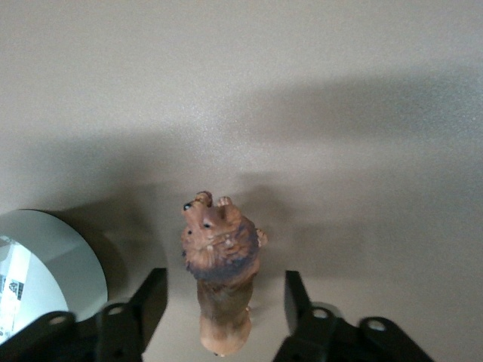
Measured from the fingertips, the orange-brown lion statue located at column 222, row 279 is 54 mm away.
